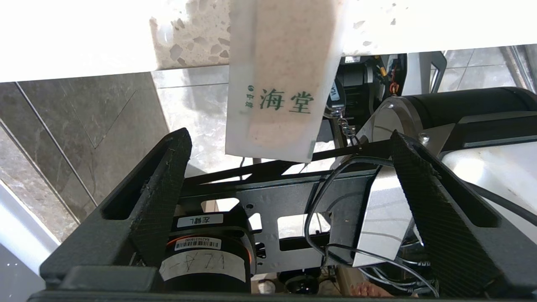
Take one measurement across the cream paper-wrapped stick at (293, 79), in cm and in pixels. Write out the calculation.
True size: about 3.8 cm
Endpoints: (230, 76), (332, 81)
Size in the image = sqrt((332 - 230)^2 + (81 - 76)^2) = 102 px
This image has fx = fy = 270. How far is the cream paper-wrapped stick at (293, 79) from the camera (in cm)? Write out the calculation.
Depth = focal length * true size / size in the image = 270 * 3.8 / 102 = 10.1 cm
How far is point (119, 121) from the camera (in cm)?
70.6
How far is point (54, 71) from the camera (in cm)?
9.2
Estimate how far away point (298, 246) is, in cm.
29.9
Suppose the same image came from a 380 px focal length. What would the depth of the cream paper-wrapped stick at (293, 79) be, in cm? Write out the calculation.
Depth = focal length * true size / size in the image = 380 * 3.8 / 102 = 14.2 cm
